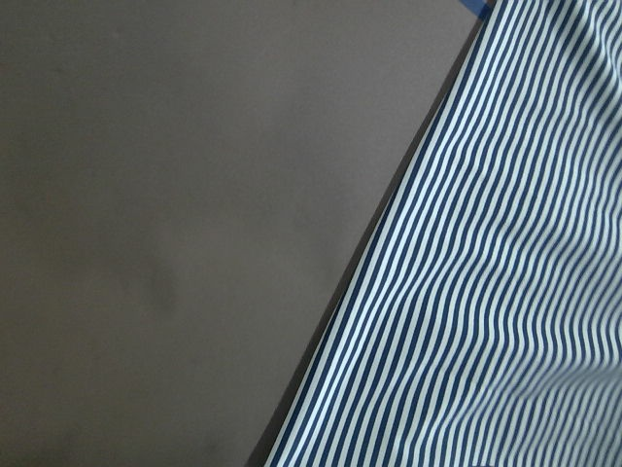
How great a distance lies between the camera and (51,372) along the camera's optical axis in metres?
0.21

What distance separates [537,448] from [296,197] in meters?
0.20

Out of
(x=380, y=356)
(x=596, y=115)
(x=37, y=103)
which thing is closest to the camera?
(x=37, y=103)

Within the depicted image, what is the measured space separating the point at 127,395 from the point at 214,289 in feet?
0.21

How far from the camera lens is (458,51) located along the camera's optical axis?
0.26m

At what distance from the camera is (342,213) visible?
0.796ft

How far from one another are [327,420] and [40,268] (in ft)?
0.53

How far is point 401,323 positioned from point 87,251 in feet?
0.54

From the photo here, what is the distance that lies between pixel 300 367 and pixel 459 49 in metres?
0.20

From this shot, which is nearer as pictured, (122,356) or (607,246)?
(122,356)

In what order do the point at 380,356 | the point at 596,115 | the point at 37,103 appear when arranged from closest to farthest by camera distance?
the point at 37,103, the point at 380,356, the point at 596,115

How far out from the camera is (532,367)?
260mm

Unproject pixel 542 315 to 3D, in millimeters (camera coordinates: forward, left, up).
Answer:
(266, -136, -47)

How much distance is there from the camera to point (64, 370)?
8.44 inches

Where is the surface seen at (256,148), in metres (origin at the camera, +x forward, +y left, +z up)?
(0.232, 0.028, 0.045)

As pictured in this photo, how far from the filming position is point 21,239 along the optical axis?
0.21m

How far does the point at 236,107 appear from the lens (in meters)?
0.23

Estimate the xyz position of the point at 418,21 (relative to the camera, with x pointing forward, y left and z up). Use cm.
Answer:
(25.1, -5.9, 11.9)

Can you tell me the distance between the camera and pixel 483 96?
255 millimetres

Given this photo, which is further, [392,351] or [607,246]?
[607,246]

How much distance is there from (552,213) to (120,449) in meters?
0.27

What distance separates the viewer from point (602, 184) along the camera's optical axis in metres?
0.28
